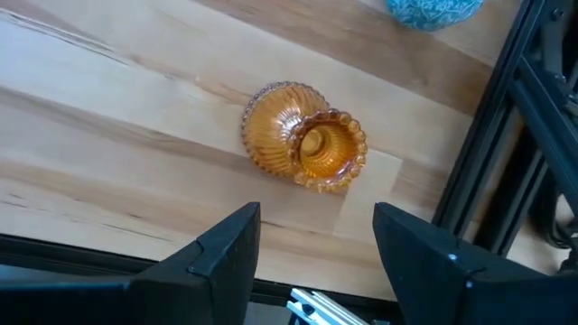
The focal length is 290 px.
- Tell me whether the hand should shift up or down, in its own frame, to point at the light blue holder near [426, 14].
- Go up.
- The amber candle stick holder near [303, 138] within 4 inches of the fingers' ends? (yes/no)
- yes
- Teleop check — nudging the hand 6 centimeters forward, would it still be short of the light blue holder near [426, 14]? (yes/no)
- yes
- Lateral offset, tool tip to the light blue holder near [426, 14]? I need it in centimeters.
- It comes to 7.4 centimeters right.
